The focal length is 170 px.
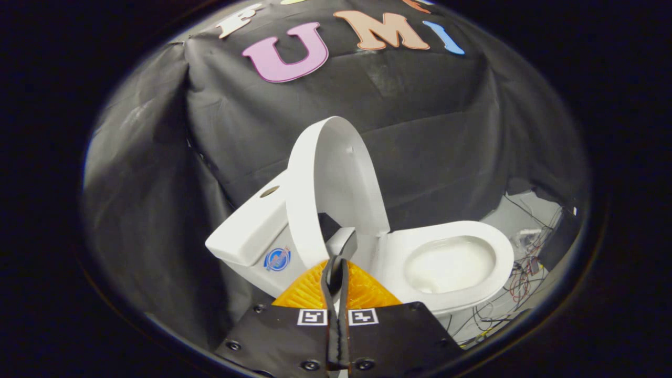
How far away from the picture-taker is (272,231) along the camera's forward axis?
0.227m

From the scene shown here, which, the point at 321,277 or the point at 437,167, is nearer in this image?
the point at 321,277

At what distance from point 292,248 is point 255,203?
119mm

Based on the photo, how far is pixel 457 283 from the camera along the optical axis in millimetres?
314

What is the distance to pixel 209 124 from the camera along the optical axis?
1.498ft

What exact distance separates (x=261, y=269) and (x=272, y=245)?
43 mm

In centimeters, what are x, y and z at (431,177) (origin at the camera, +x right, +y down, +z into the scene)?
(39.8, -9.3, 67.0)

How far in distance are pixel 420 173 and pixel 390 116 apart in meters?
0.294

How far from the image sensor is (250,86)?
43.6 centimetres

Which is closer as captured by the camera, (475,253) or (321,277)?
(321,277)

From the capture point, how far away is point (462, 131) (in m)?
0.582

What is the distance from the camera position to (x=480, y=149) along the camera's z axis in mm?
618

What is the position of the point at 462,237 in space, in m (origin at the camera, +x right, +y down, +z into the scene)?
(0.359, 0.140, 0.397)

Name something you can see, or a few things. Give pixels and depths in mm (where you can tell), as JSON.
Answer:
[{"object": "white tank", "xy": [252, 231], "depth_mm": 201}, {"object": "toilet lid", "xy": [336, 184]}, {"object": "seat", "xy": [499, 257]}, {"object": "pale floor", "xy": [512, 218]}, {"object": "bowl", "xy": [451, 265], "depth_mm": 387}, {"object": "round blue sticker", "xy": [277, 259], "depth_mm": 223}]

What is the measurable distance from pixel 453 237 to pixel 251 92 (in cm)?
86.6

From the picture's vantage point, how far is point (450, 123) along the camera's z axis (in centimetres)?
56.6

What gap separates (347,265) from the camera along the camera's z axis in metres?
0.124

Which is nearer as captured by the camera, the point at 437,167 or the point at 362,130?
the point at 362,130
